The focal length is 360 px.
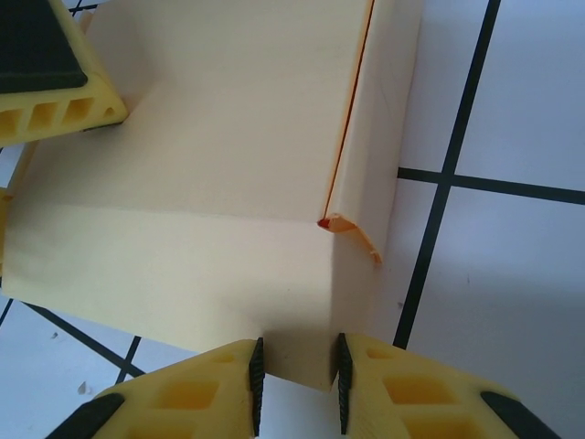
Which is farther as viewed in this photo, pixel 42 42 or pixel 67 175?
pixel 67 175

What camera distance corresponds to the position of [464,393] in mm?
62

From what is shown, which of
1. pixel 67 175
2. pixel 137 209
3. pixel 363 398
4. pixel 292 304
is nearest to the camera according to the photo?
pixel 363 398

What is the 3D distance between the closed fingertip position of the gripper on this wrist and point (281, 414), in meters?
0.033

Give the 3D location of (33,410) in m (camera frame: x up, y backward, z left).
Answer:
(-0.084, -0.160, 0.116)

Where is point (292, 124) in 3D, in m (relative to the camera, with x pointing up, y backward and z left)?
(0.027, -0.099, 0.000)

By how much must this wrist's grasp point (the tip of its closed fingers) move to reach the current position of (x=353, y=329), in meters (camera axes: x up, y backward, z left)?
(0.005, -0.006, -0.015)

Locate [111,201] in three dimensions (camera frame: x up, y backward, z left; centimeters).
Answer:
(0.7, -12.3, 6.2)

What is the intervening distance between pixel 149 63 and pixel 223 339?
105mm

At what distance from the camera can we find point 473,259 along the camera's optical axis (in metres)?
0.104

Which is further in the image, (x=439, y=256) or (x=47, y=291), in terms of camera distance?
(x=47, y=291)

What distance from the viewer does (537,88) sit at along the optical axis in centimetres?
11.1

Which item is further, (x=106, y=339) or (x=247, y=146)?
(x=106, y=339)

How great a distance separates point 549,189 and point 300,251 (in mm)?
74

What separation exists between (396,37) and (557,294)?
3.45 inches

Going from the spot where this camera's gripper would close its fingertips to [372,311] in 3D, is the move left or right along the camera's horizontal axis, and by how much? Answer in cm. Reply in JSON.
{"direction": "right", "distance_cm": 2.3}

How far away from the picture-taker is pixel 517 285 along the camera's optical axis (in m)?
0.097

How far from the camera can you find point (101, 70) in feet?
0.357

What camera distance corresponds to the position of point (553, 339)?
0.090m

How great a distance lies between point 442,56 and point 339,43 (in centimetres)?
5.2

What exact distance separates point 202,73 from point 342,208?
0.232ft

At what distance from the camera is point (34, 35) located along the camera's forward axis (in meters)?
0.094

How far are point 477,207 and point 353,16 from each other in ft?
0.216

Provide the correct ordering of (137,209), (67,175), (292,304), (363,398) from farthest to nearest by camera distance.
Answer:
1. (67,175)
2. (137,209)
3. (292,304)
4. (363,398)

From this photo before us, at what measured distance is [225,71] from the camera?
0.116 m

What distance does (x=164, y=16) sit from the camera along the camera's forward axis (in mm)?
139

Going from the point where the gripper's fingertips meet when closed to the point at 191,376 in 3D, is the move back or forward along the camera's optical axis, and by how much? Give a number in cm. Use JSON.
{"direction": "back", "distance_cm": 2.3}
